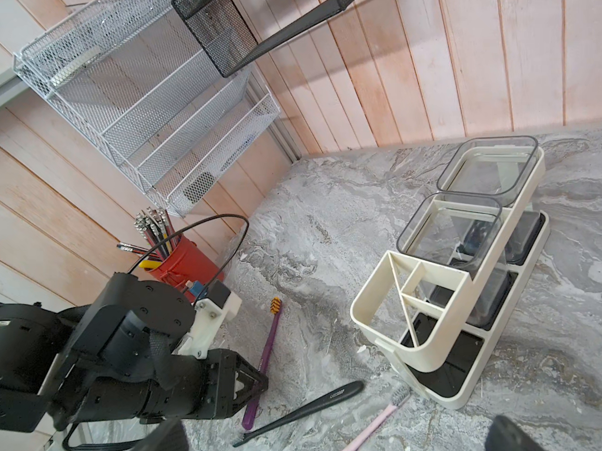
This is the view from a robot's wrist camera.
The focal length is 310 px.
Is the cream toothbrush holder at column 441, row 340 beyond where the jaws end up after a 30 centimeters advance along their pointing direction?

no

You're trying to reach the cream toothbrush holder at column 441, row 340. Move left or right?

right

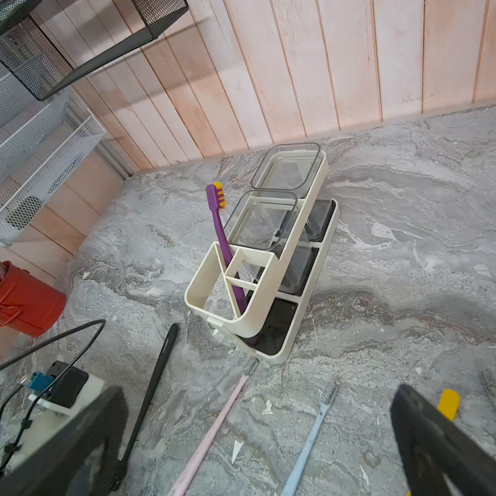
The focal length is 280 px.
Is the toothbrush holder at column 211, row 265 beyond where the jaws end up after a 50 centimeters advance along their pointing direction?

no

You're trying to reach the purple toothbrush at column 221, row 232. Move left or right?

left

